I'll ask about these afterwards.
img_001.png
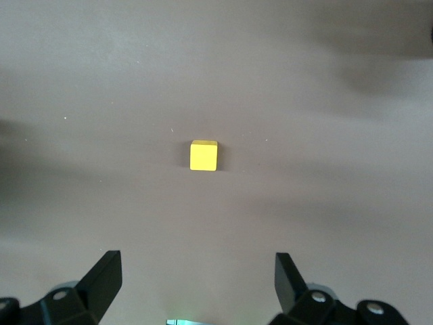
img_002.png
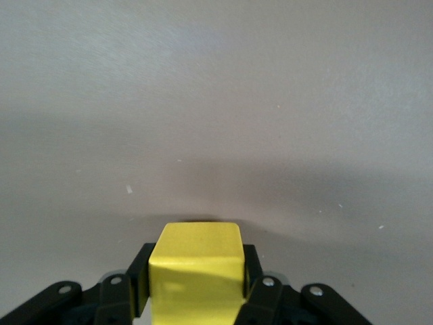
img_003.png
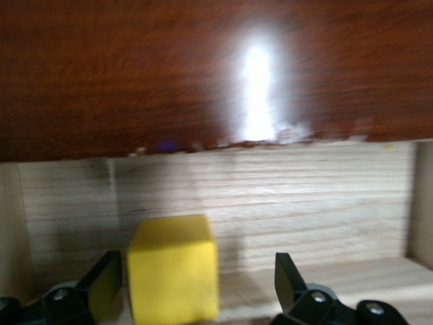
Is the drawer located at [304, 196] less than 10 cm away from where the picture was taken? No
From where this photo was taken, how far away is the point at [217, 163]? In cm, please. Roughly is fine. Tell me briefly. It's about 19 cm away.
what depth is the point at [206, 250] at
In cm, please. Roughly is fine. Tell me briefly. 15 cm, roughly.
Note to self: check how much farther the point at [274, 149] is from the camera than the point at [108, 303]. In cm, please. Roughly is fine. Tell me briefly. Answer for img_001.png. About 40 cm further away.
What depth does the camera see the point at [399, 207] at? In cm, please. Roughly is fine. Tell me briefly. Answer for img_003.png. Depth: 22 cm.
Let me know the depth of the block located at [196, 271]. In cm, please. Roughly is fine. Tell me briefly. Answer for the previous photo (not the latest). It's about 13 cm away.
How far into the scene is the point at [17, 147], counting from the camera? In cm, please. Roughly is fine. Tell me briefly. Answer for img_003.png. The depth is 9 cm.
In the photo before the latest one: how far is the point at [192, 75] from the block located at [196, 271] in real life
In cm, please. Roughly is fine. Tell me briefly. Straight line: 12 cm.
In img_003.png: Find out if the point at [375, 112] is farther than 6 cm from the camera Yes
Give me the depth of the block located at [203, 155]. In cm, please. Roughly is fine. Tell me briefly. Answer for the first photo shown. Roughly 49 cm from the viewpoint.
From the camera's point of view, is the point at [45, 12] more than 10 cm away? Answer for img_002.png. Yes
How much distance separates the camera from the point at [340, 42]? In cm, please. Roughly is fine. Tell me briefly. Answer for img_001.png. Maybe 48 cm.
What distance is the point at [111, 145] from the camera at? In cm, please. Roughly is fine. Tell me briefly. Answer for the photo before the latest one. Around 19 cm.
